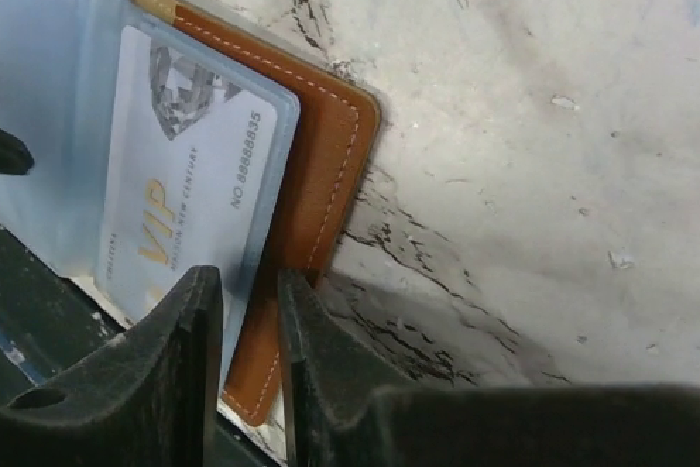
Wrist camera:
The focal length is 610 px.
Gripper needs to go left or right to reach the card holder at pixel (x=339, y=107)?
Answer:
Hmm, right.
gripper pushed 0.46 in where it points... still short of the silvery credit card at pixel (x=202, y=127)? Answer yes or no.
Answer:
Yes
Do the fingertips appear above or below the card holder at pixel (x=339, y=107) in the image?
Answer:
The fingertips appear below the card holder at pixel (x=339, y=107) in the image.
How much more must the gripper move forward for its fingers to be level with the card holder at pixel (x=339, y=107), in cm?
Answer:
It's 1.6 cm.
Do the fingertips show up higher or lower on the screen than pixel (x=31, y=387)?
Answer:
The fingertips are higher in the camera image.
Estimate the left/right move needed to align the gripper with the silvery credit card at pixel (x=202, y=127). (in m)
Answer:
Something like 0.011 m to the left.
